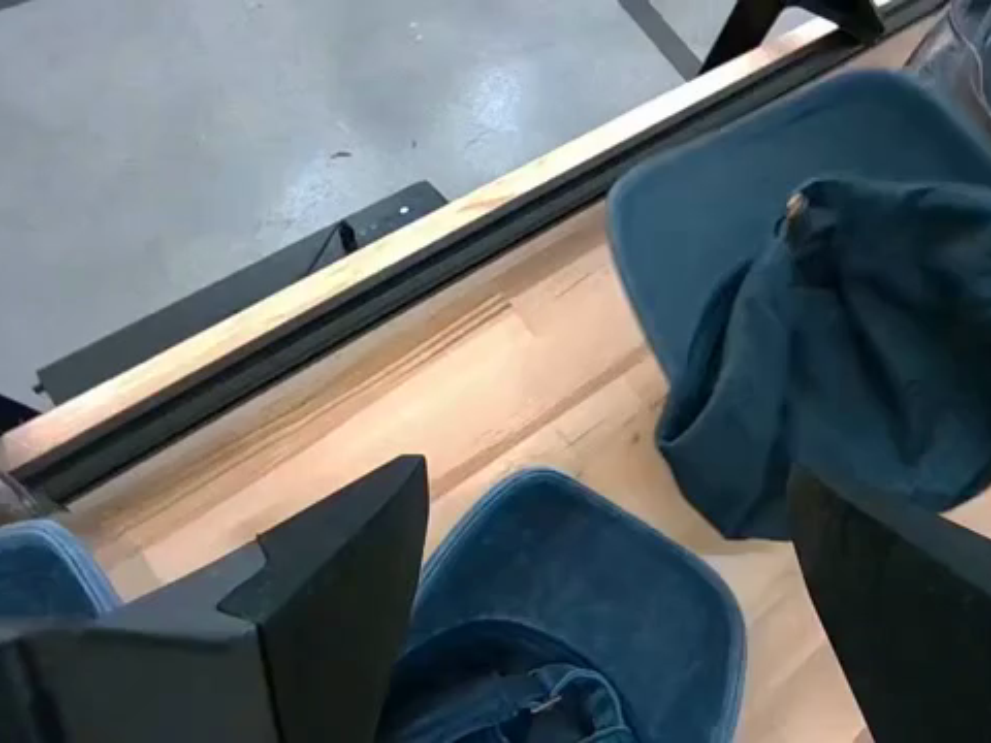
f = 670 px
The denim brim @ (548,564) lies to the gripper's left.
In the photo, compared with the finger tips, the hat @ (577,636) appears lower.
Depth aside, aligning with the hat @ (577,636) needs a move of 0.1 inches left and 6.7 inches down.
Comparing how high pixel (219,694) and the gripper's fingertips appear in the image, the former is lower.
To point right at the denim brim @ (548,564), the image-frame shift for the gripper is down.
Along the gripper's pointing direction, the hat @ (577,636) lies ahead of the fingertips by 6.4 inches.
